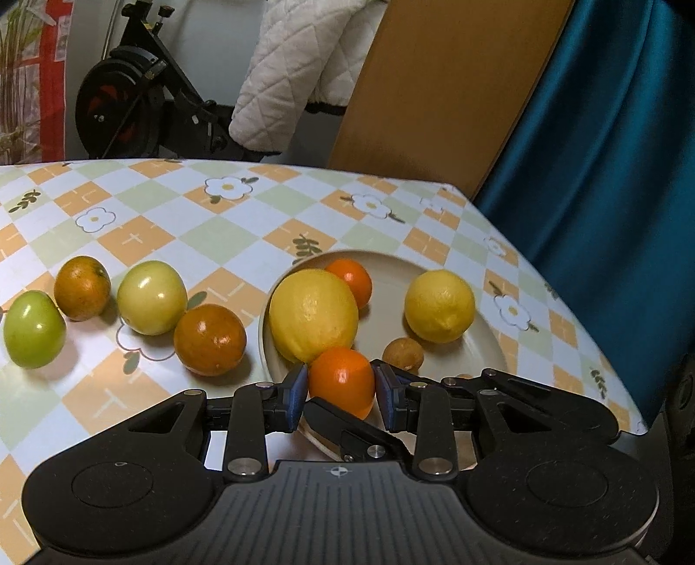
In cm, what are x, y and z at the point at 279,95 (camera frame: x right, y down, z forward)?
(-14.0, -44.9, 63.0)

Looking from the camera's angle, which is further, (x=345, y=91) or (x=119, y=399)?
(x=345, y=91)

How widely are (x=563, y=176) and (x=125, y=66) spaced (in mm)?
1281

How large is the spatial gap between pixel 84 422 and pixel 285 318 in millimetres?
140

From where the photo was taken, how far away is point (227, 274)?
0.253 metres

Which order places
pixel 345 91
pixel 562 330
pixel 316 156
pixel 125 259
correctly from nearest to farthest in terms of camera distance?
pixel 125 259 → pixel 562 330 → pixel 345 91 → pixel 316 156

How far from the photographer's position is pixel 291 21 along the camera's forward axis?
0.535 metres

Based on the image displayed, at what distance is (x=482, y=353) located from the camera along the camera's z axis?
25.9 centimetres

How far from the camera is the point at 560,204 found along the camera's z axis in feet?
1.656

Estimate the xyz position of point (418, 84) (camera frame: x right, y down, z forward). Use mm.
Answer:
(141, -387, 497)

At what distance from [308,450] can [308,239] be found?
0.206m

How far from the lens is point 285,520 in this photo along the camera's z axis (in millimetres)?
46

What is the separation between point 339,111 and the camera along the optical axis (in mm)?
720

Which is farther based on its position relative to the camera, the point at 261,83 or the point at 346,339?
the point at 261,83

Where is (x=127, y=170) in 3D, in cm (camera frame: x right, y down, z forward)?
(-26.0, -15.1, 31.3)

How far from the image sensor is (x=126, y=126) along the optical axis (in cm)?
86.7

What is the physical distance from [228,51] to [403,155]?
921 mm

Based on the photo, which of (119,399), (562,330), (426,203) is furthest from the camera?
(426,203)

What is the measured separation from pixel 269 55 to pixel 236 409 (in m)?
0.777

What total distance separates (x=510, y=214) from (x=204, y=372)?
64.9 cm

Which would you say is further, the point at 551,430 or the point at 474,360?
the point at 474,360

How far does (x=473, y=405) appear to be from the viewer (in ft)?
0.312

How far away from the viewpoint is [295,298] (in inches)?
7.40
